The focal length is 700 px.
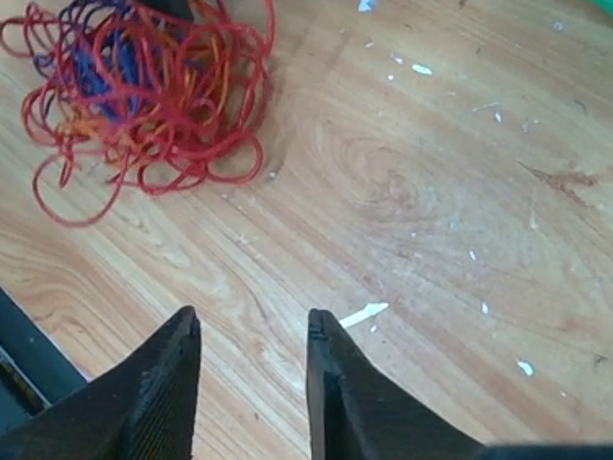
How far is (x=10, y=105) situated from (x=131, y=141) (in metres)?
0.121

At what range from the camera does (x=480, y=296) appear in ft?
0.896

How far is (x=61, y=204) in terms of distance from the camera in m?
0.367

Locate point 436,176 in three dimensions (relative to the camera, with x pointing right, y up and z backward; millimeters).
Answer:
(52, 21, -285)

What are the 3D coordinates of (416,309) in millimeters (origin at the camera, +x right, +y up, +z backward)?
(44, -32, -283)

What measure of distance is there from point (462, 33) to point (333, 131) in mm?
66

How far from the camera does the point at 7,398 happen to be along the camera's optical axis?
1.218 ft

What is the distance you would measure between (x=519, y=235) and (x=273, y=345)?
0.114 metres

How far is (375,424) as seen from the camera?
3.31 inches

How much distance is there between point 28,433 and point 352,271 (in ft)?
0.723

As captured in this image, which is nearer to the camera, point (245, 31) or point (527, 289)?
point (527, 289)

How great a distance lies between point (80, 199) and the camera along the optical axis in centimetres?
36.1

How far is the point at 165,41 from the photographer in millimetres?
298

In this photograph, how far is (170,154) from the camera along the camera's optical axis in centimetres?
31.4

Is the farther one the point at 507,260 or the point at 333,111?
the point at 333,111

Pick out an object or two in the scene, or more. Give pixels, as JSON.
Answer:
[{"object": "cables", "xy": [145, 77]}]

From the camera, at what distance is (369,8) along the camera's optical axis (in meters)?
0.305
